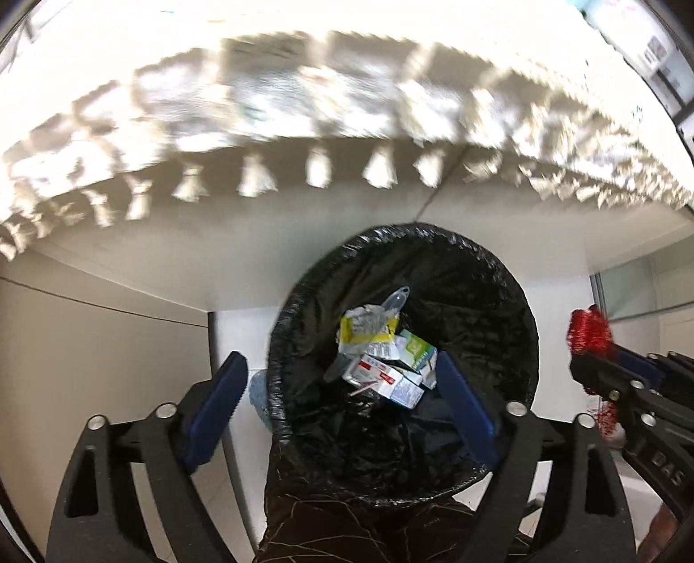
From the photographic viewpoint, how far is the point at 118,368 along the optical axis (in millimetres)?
306

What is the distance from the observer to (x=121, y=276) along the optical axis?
0.991 feet

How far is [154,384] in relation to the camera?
1.329 ft

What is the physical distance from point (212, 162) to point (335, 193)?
0.355 ft

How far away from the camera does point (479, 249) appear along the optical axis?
259 mm

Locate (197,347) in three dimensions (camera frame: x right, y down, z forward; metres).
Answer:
(-0.392, 0.174, 0.636)

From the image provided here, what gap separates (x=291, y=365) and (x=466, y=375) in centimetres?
17.3

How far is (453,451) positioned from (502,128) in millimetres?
319

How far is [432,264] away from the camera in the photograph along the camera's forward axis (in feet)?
0.995

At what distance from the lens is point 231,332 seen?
806 millimetres

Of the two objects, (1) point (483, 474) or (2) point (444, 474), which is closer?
(1) point (483, 474)

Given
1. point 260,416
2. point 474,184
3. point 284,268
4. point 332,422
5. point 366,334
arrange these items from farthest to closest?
point 260,416
point 366,334
point 284,268
point 332,422
point 474,184

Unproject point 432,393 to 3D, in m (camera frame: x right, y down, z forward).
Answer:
(0.139, 0.180, 0.404)

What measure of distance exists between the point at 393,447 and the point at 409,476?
5.8cm

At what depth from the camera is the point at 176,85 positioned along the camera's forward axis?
0.184 feet

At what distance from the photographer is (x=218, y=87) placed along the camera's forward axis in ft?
0.201

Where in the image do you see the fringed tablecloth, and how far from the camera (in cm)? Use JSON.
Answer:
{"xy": [297, 103], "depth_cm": 8.0}

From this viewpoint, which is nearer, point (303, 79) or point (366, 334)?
point (303, 79)
